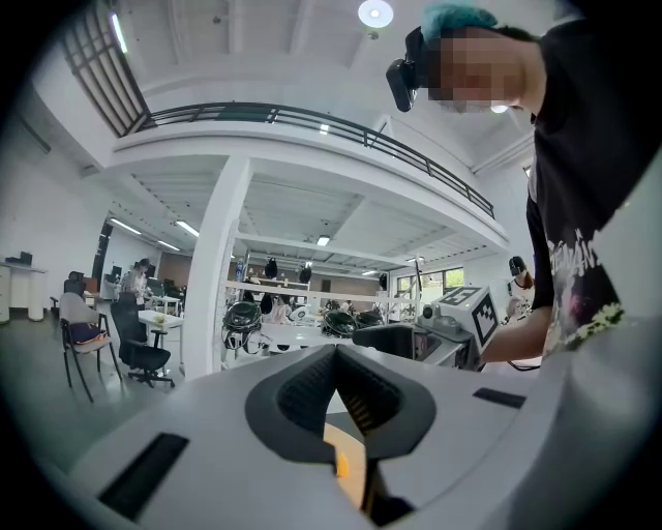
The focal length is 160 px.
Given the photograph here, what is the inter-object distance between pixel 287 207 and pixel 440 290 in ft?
17.894

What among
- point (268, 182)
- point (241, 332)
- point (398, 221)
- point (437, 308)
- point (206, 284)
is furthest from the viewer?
point (398, 221)

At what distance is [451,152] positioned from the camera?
10.093 feet

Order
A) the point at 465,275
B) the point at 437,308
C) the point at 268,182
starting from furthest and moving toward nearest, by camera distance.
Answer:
the point at 465,275, the point at 268,182, the point at 437,308

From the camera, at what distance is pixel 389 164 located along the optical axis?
1600 millimetres

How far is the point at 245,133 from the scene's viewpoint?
119.6 centimetres

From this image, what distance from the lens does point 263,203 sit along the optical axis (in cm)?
247.0

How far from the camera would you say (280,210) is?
8.797 ft

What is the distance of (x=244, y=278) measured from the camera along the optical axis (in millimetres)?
1300

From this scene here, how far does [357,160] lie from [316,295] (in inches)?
60.65

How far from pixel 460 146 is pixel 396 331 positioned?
5.420 metres

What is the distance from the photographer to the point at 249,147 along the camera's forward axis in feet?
4.102

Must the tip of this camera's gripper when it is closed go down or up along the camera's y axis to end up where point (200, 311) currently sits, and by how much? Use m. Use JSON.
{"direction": "down", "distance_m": 0.273}

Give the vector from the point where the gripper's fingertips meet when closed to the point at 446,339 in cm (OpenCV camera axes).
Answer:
(13.2, 3.5, 5.2)

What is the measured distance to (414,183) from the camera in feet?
5.881

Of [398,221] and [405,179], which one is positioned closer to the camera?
[405,179]

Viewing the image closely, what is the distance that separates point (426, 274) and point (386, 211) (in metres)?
4.198

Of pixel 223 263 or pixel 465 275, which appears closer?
pixel 223 263

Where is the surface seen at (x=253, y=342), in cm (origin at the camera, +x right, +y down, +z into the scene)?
(-65.4, 60.3, 112.8)

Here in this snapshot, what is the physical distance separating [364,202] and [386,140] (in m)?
1.303

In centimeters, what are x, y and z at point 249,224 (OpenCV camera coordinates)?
(-184.8, -96.7, 312.7)

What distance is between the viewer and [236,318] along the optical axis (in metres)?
1.142

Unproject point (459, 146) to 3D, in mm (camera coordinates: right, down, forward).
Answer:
(3374, -3281, 2898)

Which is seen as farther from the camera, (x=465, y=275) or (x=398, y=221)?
(x=465, y=275)

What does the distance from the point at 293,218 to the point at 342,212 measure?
1.007 meters

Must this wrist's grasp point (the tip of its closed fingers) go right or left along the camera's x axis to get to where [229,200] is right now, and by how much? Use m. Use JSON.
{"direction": "left", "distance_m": 0.910}

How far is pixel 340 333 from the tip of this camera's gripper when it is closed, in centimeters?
146.1
